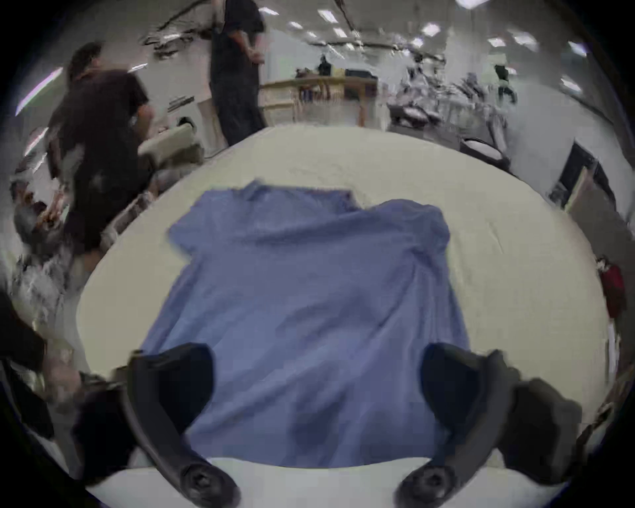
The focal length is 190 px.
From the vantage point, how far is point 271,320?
0.191m

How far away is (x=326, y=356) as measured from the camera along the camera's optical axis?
166 mm

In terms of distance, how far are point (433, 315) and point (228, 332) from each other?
0.233 metres

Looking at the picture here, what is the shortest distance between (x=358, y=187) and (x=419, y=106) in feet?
12.008

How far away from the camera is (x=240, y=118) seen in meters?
0.805

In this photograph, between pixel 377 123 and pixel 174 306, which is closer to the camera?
pixel 174 306

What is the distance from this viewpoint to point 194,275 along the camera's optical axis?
0.229m

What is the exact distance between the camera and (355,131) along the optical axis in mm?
647

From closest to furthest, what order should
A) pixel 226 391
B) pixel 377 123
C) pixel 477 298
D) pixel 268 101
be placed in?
1. pixel 226 391
2. pixel 477 298
3. pixel 268 101
4. pixel 377 123

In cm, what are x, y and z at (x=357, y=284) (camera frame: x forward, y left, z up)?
(21.3, -4.6, -3.4)

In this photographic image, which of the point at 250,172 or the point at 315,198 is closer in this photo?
the point at 315,198

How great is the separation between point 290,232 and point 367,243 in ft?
0.364

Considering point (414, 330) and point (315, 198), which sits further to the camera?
point (315, 198)

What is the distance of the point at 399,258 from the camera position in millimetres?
235

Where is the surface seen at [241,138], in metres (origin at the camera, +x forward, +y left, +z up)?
(0.897, 0.442, 0.671)

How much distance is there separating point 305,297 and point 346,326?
0.181 feet

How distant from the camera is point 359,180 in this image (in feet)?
1.229

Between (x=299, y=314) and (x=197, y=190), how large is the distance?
1.360 feet

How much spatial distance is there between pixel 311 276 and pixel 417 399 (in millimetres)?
182

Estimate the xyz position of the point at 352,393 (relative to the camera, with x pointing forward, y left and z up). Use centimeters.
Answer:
(14.1, -3.2, -12.8)

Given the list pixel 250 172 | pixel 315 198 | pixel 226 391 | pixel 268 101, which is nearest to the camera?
pixel 226 391

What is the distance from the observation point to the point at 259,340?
0.178 meters

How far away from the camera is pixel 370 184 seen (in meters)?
0.363
